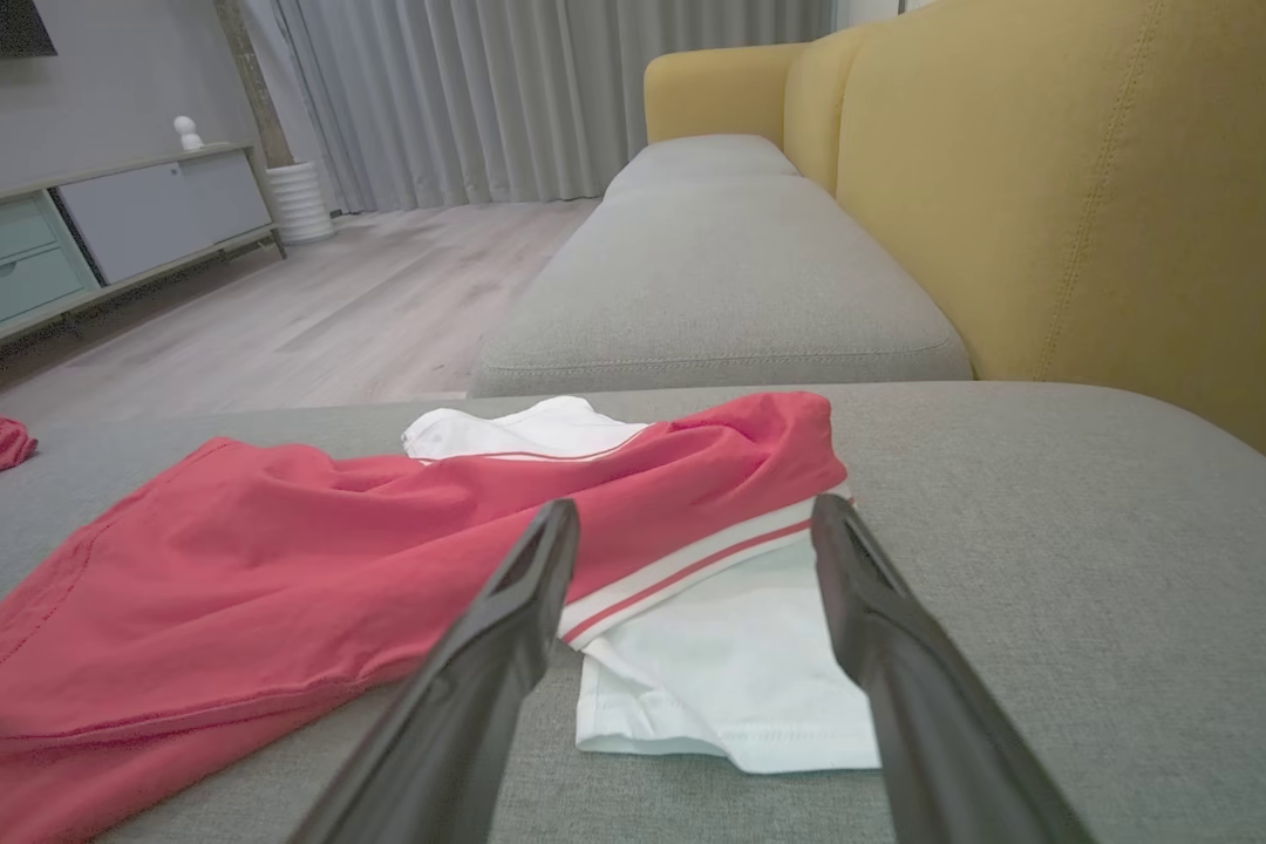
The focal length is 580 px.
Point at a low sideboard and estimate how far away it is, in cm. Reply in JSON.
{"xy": [111, 233], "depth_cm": 182.9}
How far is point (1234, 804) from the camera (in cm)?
17.6
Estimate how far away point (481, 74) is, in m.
3.154
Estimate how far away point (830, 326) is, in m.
0.605
